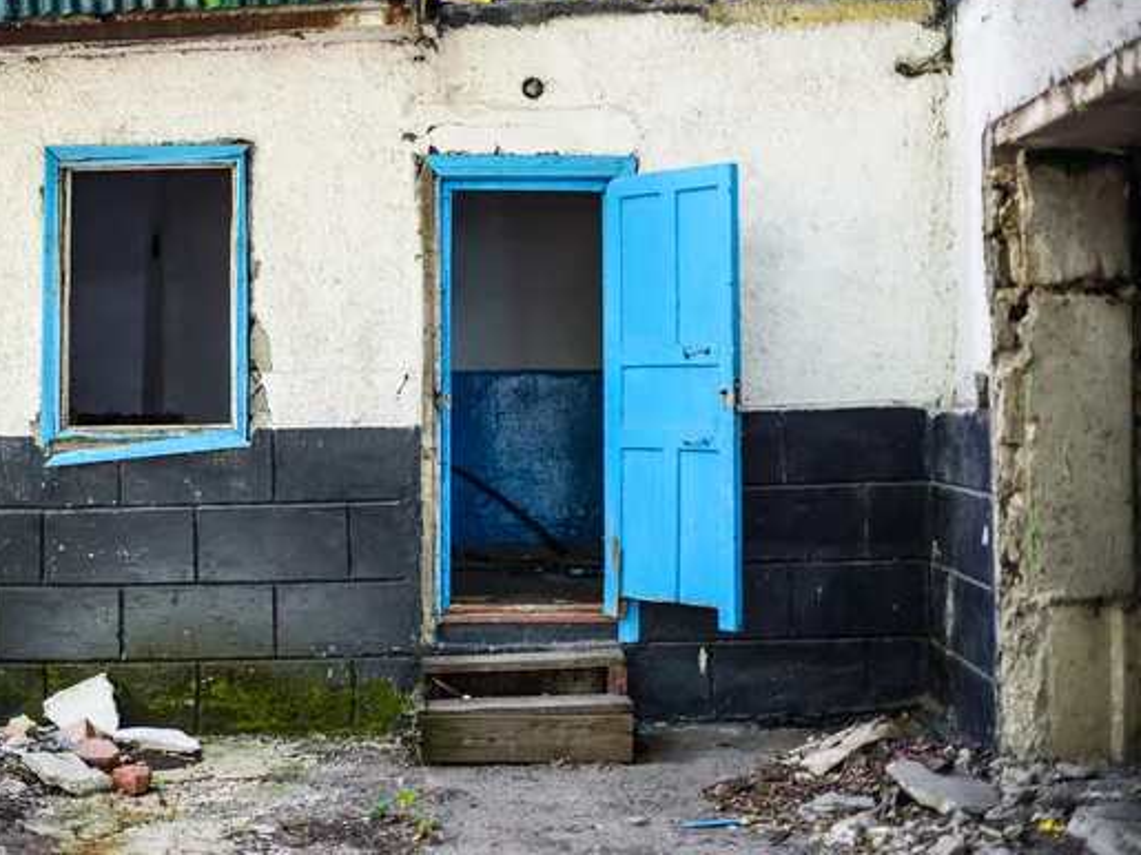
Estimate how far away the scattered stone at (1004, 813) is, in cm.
425.0
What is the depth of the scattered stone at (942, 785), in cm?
448.0
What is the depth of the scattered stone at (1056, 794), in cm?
436.3
